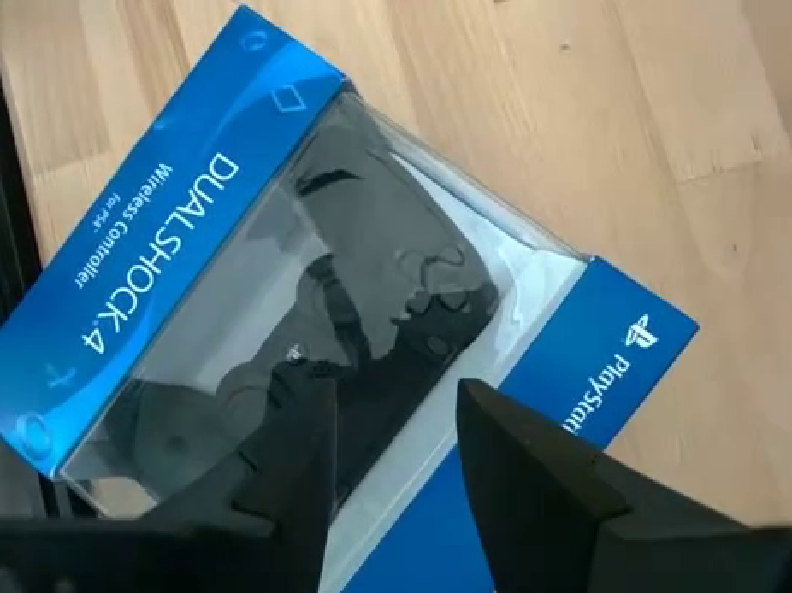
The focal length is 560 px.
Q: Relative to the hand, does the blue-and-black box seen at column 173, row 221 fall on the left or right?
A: left
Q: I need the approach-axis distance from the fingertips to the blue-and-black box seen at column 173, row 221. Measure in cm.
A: around 9.0 cm
